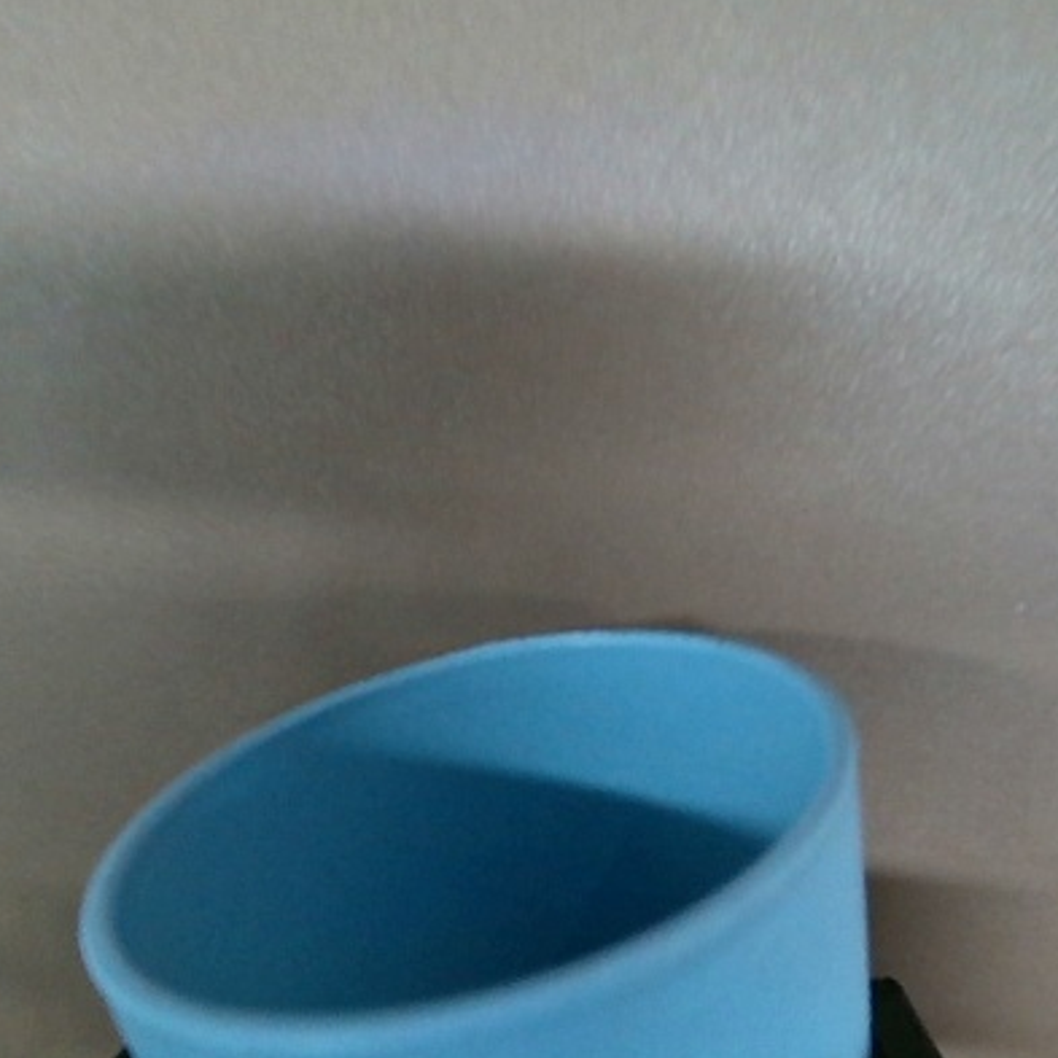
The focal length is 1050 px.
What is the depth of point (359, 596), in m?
0.14
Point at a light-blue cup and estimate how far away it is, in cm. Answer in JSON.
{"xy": [480, 962], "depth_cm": 14.6}
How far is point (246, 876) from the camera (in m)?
0.13
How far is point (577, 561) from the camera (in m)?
0.14
